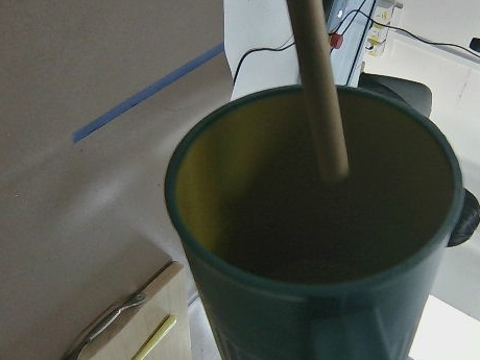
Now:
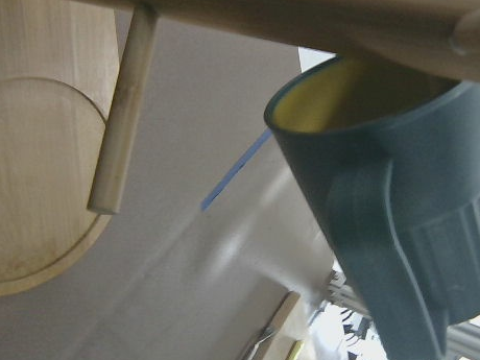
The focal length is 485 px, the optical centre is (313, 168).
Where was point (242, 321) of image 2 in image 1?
[107, 281]
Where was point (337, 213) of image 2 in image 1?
moved
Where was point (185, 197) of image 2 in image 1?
[53, 119]
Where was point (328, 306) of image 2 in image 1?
hidden
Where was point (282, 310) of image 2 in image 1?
[159, 279]
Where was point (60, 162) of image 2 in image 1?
out of view
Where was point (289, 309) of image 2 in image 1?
[167, 279]
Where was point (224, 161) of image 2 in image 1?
[113, 92]
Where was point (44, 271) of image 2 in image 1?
out of view
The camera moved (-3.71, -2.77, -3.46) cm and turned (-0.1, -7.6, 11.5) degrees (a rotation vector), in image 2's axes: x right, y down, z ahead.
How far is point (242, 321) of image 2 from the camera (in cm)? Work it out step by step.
Match in image 1: (107, 281)
Lens distortion: small
Without the rotation = (107, 281) rotated by (0.1, 7.6, -11.5) degrees = (204, 306)
Disparity in x = 204 - 242 = -38 px
Pixels from centre = 204 - 313 = -109 px
Depth = (focal length · move right - pixels from centre · move ahead) / disparity = (485 · (-3.71) - (-109) · (-3.46)) / (-38) = (-1799.35 - 377.14) / (-38) = -2176.49 / (-38) = 57.3 cm
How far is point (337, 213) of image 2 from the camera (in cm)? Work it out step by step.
Match in image 1: it moved, so can't triangulate
Depth by eye ≈ 13.8 cm
